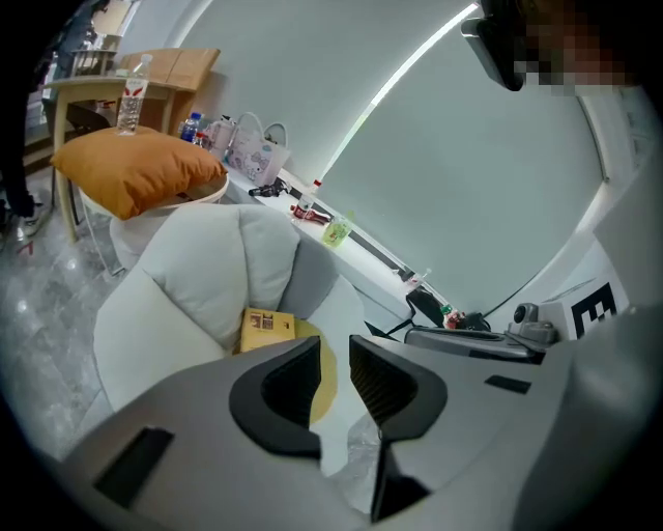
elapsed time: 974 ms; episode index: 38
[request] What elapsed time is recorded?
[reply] The recorded elapsed time is 974 ms.
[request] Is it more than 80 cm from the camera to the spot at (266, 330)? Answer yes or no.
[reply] No.
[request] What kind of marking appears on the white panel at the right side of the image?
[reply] A black, blocky square-patterned marker
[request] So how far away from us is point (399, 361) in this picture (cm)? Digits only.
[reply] 6
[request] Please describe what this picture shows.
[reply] The picture shows a wide-angle view past a gripper's dark jaws toward a pale cushioned seat holding a yellow package, with an orange cushion, a table, and a window ledge bearing bottles and other items beyond it.
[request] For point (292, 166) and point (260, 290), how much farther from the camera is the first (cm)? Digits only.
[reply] 42
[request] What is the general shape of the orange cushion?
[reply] The orange cushion is roughly square with pointed corners.
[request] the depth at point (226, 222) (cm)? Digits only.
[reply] 31
